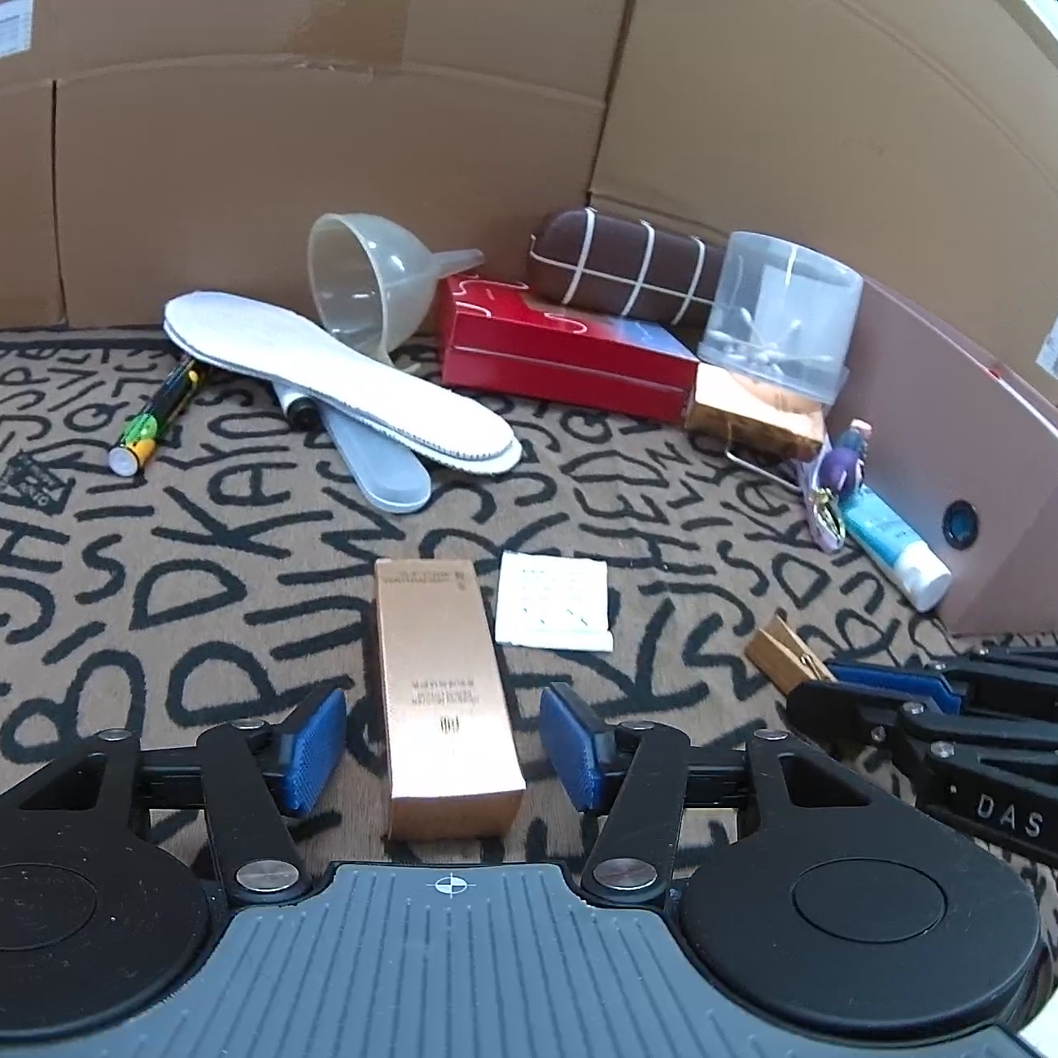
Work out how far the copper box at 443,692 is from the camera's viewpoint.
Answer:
In camera coordinates, the copper box at 443,692 has a depth of 146 millimeters.
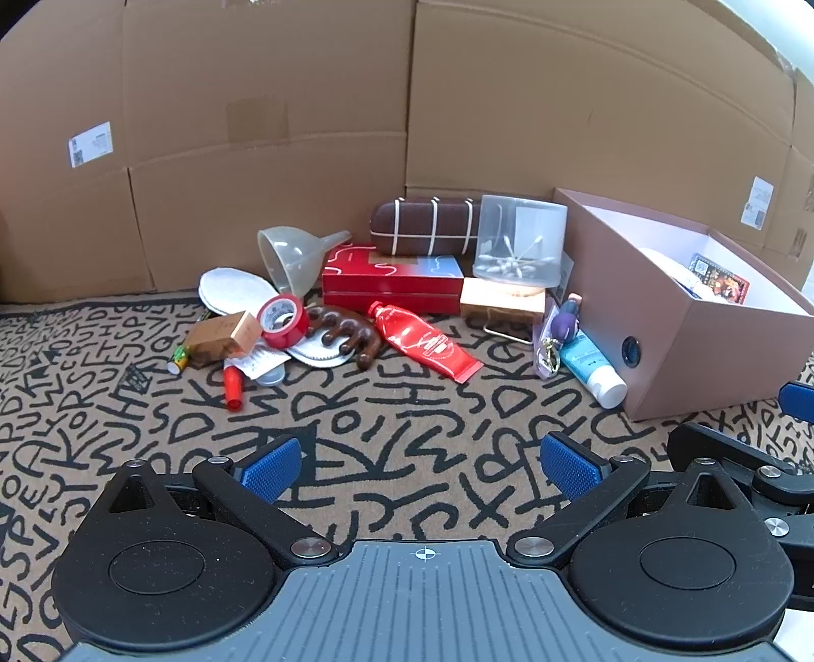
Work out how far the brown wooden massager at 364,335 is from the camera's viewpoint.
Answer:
In camera coordinates, the brown wooden massager at 364,335 has a depth of 346 millimeters.
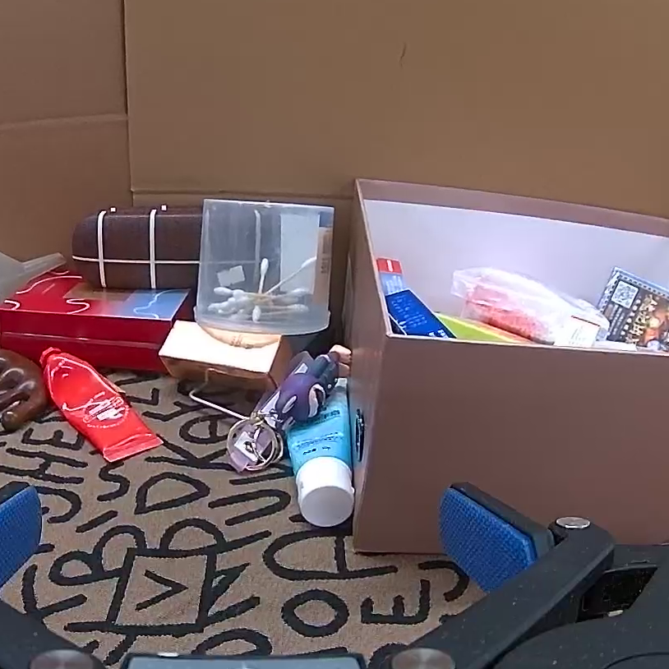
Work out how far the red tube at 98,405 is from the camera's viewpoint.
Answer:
In camera coordinates, the red tube at 98,405 has a depth of 393 millimeters.
